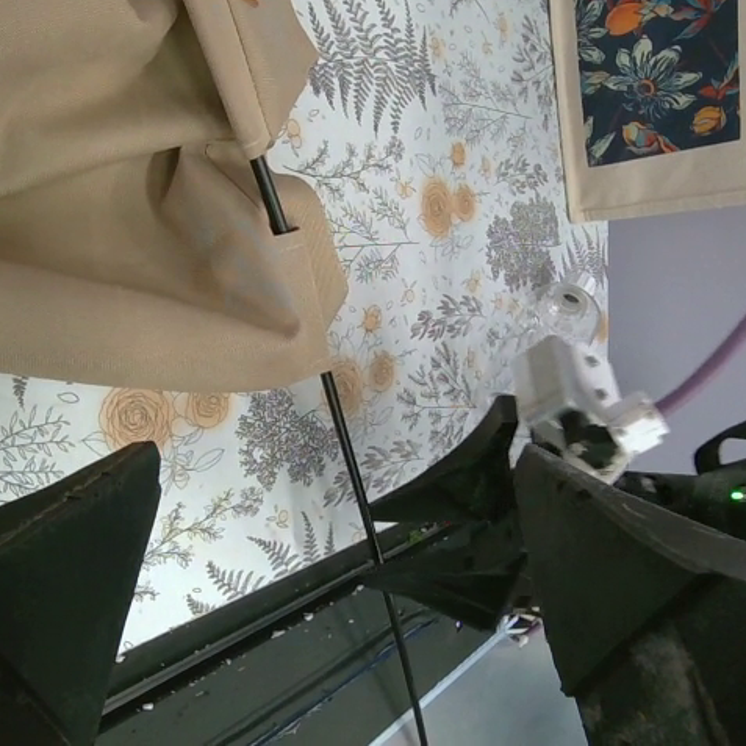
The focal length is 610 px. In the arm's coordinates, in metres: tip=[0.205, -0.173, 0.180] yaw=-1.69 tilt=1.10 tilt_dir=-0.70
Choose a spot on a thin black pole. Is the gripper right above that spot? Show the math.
Thin black pole: at (263, 174)
Spot straight below the gripper: (47, 412)
Offset right in the picture ≈ 0.052 m
Offset up in the picture ≈ 0.098 m
Picture right, in the arm's axes = (cos(yaw), sin(yaw)) = (cos(-1.69), sin(-1.69)) = (-0.119, -0.993)
Picture up, in the arm's axes = (-sin(yaw), cos(yaw)) = (0.993, -0.119)
Move = offset right × picture right + offset up × picture up = 0.052 × (-0.119, -0.993) + 0.098 × (0.993, -0.119) = (0.091, -0.063) m
Target = tip + move = (0.205, -0.173) + (0.091, -0.063) = (0.296, -0.236) m
Distance to move = √(0.091² + (-0.063)²) = 0.111 m
Lined up (within 0.02 m)? 0.111 ≥ 0.02, so no
